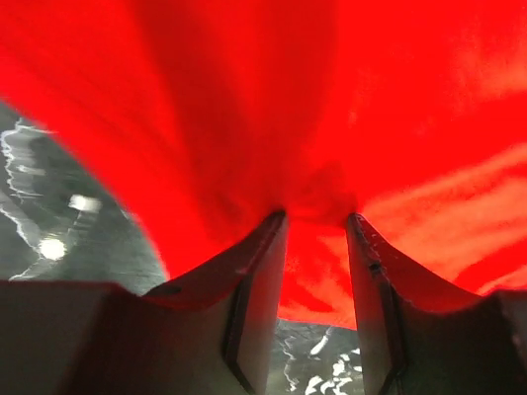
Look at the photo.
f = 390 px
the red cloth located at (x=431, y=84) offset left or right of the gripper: 0.039 m to the right
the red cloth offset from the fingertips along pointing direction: 0.021 m
